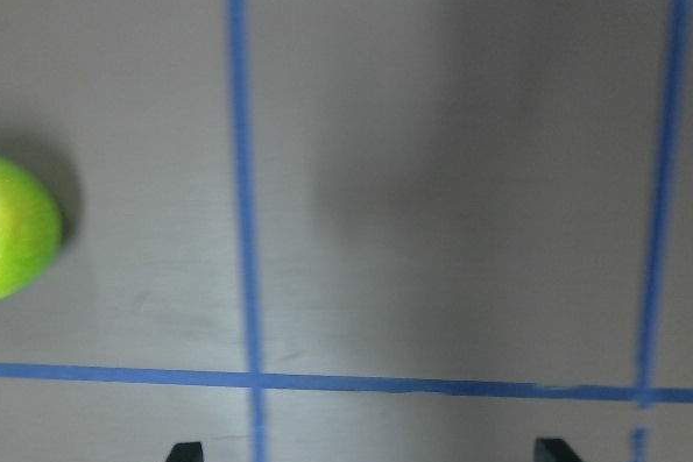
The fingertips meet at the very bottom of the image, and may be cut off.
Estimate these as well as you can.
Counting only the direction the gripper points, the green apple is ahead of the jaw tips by 5.2 in.
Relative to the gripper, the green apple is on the left.
